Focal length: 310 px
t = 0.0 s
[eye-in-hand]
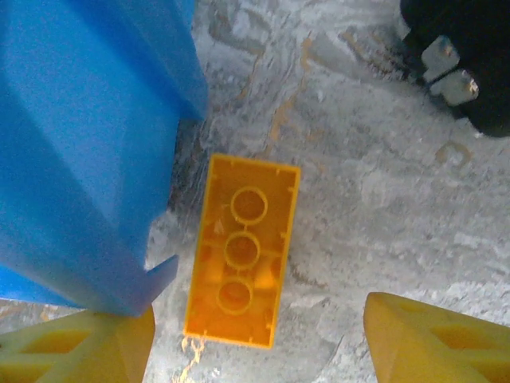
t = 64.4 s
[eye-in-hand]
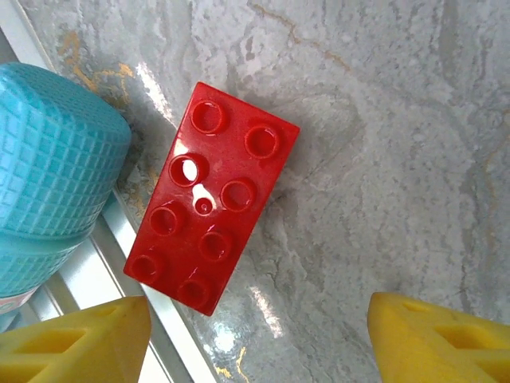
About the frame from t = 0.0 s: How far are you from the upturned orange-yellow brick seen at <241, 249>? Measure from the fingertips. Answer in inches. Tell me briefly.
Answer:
Around 1 in to the upturned orange-yellow brick seen at <241, 249>.
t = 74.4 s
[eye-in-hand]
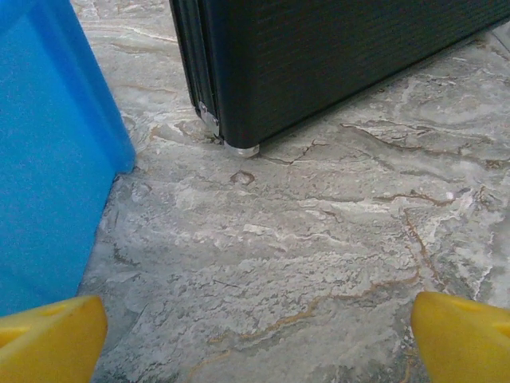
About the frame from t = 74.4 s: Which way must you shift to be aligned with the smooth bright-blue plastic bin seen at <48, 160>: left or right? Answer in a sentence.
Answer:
It's left for the smooth bright-blue plastic bin seen at <48, 160>.
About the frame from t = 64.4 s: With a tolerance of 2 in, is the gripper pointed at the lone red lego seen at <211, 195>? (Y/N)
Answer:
Y
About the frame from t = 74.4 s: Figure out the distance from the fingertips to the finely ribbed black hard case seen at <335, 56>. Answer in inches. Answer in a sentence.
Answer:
I'd put it at 5 in.
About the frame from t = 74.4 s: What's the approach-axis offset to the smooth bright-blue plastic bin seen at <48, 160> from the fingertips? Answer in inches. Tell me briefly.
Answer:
2 in forward.
